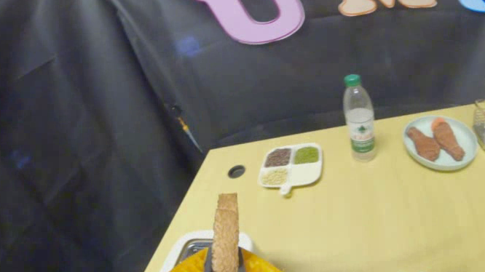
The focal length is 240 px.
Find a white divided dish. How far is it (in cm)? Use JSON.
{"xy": [304, 173], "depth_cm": 56.1}
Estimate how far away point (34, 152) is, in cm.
51.0
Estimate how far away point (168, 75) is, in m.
0.775
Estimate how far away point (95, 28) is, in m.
0.593
